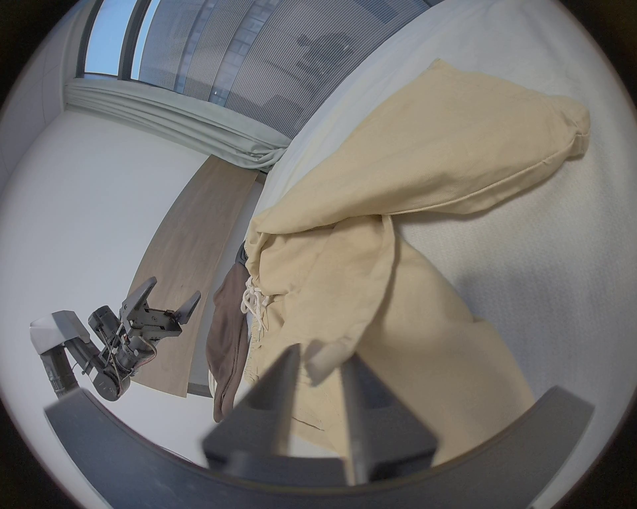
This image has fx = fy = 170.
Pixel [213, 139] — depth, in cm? 90.0cm
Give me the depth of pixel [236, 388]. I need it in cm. 28.4cm
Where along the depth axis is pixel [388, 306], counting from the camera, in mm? 96mm
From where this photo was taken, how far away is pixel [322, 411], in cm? 10.6cm
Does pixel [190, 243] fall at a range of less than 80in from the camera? yes
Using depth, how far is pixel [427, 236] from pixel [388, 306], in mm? 51mm
